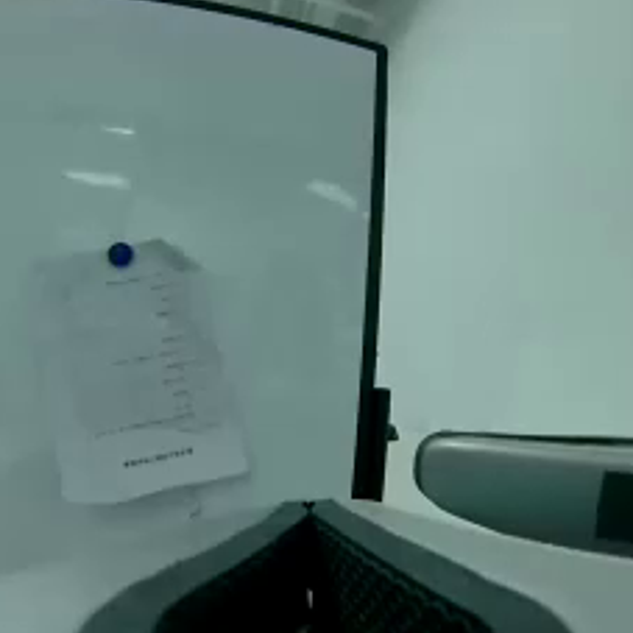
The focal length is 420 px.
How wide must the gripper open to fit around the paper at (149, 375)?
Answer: 21.1cm
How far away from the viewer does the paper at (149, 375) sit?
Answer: 47.1cm
